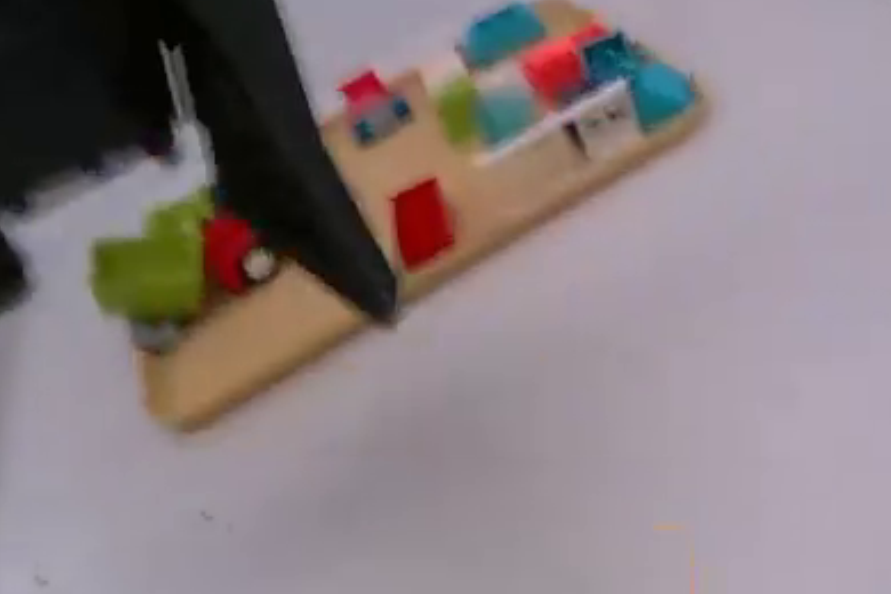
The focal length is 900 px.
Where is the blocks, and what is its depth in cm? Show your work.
Location: (423, 220)
Opposite edges: (396, 237), (449, 209)
Apparent size = √((449 - 396)² + (237 - 209)²) = 60 px
Actual size ≈ 3.4 cm
Depth = focal length · actual size / apparent size = 900 · 3.4 / 60 = 51.0 cm
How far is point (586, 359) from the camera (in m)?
0.42
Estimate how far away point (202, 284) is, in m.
0.57
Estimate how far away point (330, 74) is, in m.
0.76
